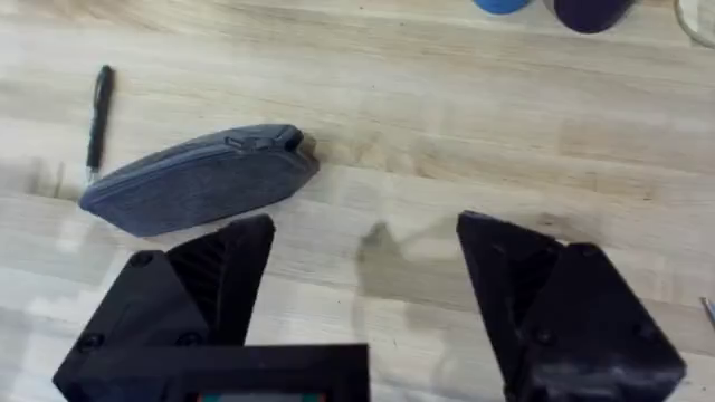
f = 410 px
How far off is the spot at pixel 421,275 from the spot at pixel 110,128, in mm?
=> 415 millimetres
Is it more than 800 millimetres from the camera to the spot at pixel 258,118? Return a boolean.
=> false
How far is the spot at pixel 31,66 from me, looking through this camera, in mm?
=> 524 millimetres
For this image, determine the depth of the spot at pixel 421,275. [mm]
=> 442 millimetres
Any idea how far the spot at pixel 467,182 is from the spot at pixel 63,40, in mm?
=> 539 millimetres
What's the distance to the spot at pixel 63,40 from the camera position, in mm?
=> 524 millimetres
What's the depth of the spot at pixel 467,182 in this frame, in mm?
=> 450 millimetres
